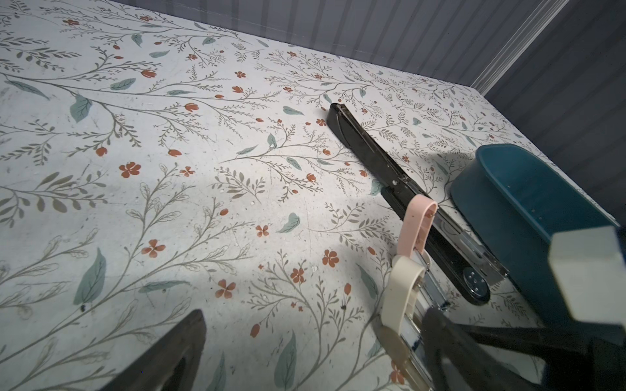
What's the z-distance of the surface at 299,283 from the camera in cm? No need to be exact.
19cm.
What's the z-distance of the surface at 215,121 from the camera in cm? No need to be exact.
27cm.
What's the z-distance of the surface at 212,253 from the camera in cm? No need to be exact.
18cm.
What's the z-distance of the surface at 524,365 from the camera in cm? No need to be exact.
21cm.
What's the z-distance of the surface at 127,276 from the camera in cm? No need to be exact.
15cm.
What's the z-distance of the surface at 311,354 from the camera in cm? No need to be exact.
16cm.
